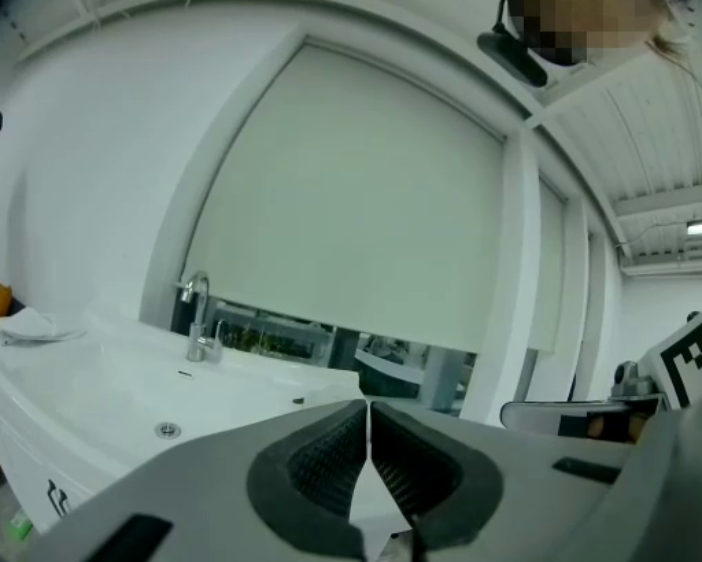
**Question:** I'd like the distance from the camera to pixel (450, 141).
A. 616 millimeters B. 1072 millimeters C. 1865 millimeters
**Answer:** B. 1072 millimeters

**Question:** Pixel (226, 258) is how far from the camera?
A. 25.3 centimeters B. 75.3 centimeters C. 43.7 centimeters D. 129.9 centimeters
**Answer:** B. 75.3 centimeters

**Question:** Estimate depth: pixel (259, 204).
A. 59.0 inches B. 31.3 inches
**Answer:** B. 31.3 inches

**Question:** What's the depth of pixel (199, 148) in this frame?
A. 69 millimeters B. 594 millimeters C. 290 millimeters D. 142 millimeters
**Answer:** B. 594 millimeters

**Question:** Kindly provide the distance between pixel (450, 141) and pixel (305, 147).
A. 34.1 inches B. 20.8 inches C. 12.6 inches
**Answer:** A. 34.1 inches

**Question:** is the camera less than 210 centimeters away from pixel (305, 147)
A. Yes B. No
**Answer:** A. Yes

